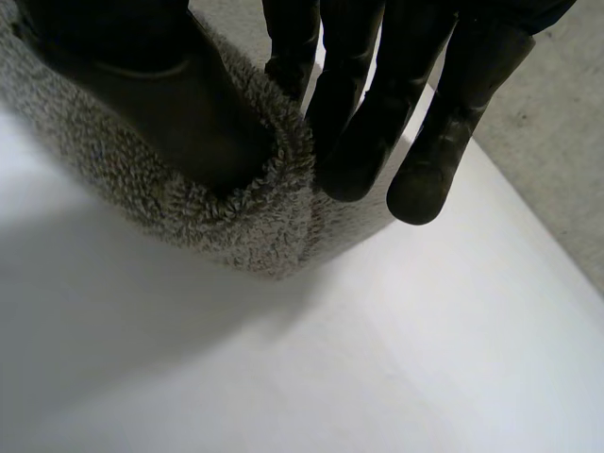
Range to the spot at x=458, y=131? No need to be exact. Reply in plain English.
11 cm, roughly.

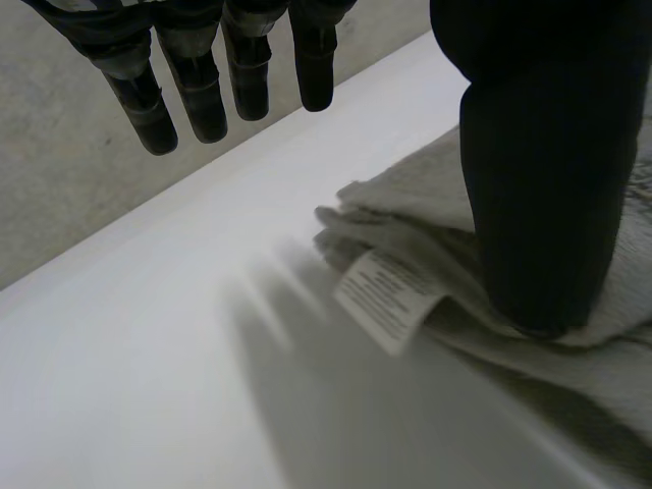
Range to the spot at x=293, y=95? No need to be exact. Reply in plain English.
67 cm, roughly.

